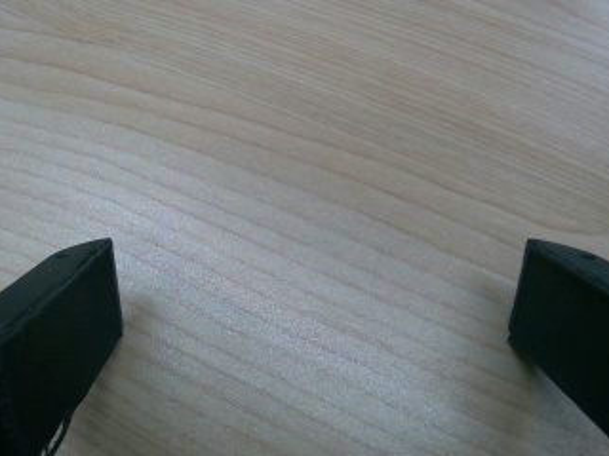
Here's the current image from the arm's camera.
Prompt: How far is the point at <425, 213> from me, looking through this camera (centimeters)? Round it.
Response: 11

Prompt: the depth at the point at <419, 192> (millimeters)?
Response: 117

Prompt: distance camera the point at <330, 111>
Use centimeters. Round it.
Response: 13

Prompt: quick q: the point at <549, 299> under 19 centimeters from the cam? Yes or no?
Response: Yes.

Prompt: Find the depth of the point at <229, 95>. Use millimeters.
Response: 129

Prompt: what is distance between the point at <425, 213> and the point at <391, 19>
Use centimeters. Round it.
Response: 8

